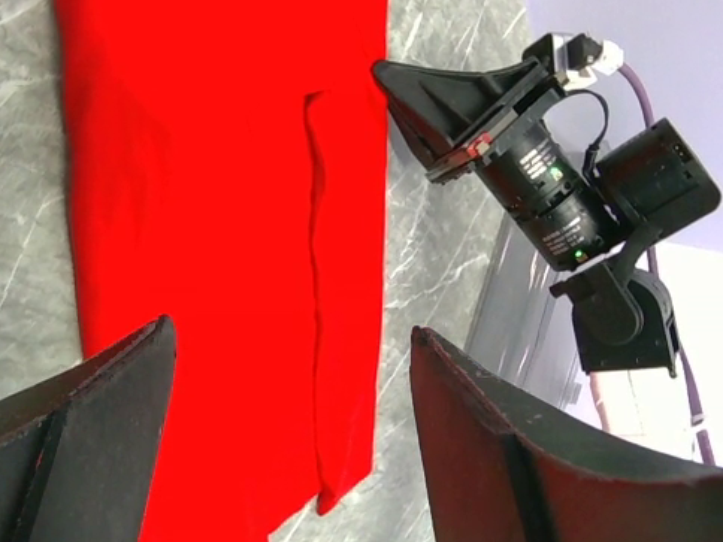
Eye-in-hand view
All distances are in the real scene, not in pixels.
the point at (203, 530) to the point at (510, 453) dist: 34.9 cm
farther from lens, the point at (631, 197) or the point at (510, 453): the point at (631, 197)
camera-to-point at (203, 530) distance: 37.1 cm
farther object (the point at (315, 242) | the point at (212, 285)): the point at (315, 242)
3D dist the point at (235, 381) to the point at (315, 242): 10.7 cm
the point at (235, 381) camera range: 36.6 cm
